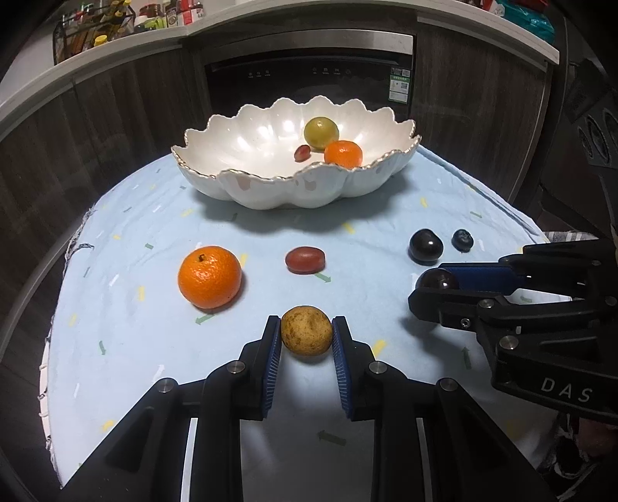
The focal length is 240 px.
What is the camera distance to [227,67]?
481mm

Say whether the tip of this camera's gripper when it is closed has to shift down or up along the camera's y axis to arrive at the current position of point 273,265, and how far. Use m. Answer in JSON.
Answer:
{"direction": "up", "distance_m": 0.032}

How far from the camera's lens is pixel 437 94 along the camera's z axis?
0.360 m

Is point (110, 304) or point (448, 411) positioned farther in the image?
point (110, 304)

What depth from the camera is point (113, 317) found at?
0.149 metres

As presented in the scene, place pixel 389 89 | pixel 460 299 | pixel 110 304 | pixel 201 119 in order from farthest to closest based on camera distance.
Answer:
pixel 201 119 > pixel 389 89 > pixel 110 304 > pixel 460 299

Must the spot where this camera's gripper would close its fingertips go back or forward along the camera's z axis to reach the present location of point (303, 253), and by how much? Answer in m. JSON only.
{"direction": "forward", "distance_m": 0.041}

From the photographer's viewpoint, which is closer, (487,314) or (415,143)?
(487,314)

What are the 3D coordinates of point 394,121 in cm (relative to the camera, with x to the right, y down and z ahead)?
(11.7, -18.6, 25.7)

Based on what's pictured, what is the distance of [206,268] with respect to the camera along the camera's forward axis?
14.3 centimetres

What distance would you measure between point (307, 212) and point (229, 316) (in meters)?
0.123

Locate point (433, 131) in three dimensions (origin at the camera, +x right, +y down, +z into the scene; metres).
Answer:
(0.295, -0.303, 0.429)

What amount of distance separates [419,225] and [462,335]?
113 mm

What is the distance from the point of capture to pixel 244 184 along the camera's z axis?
0.161m

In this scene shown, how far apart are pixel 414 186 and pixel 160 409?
293 millimetres

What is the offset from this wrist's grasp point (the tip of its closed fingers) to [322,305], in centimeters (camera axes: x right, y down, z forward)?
(1.1, -0.6, 2.6)

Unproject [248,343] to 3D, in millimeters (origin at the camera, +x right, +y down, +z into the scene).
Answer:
(-25, 35, 97)

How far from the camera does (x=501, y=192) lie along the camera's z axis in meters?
0.434

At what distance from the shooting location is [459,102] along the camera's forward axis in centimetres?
34.5

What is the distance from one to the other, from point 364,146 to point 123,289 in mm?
337

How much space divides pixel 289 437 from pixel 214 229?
187mm

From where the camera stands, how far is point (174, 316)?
0.154 meters

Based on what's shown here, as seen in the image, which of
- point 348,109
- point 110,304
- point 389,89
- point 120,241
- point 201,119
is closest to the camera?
point 110,304

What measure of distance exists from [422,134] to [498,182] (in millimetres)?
233

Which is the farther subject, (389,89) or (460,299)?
(389,89)

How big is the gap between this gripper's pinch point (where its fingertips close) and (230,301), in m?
0.063

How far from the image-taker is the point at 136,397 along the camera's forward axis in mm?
109
